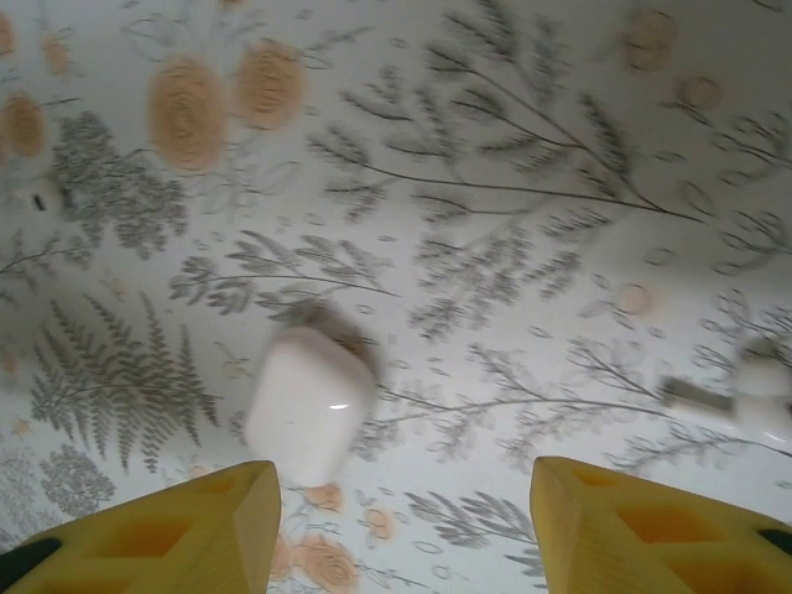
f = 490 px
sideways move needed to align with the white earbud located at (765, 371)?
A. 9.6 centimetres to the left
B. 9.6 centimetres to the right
B.

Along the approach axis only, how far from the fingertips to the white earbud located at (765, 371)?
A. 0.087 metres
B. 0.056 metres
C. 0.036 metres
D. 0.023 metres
C.

